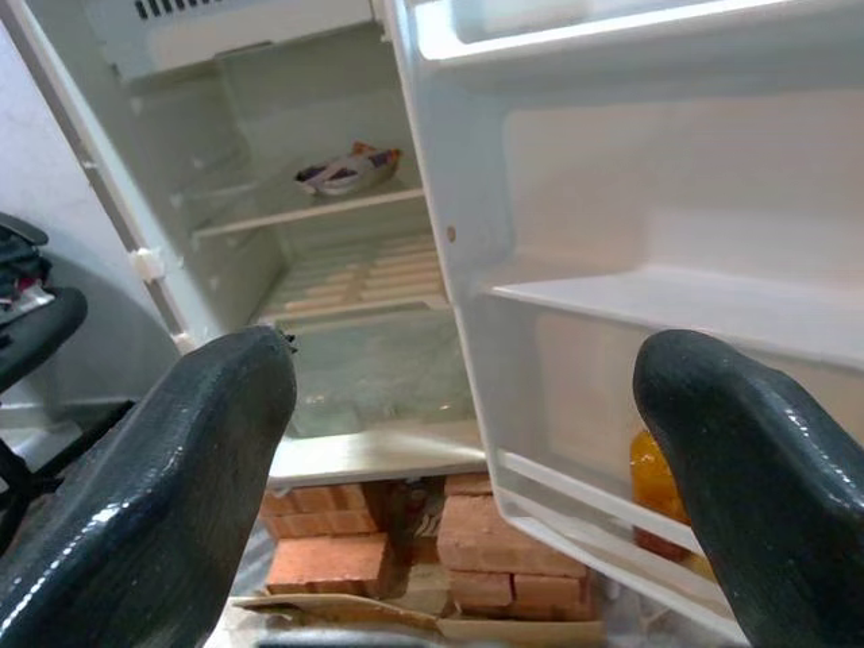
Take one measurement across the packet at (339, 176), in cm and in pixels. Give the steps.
Actual size: about 14.6 cm
Edges: (309, 192), (396, 149)
Apparent size = sqrt((396 - 309)^2 + (192 - 149)^2) = 97 px
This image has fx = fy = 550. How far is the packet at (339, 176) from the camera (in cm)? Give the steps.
Distance from the camera = focal length * actual size / apparent size = 550 * 14.6 / 97 = 82.8 cm
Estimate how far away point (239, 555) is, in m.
0.08
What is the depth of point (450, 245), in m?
0.51
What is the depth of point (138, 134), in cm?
70.4
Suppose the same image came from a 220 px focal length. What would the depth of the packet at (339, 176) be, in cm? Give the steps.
Distance from the camera = focal length * actual size / apparent size = 220 * 14.6 / 97 = 33.1 cm
